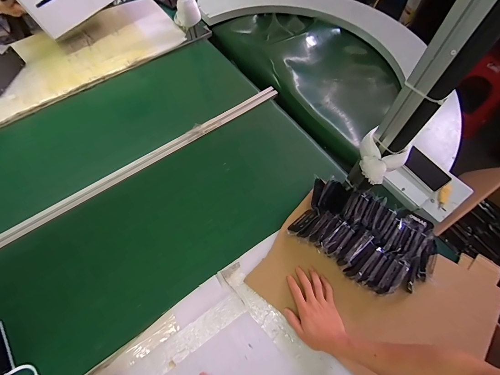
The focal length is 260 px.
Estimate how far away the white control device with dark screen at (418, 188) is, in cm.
73.1
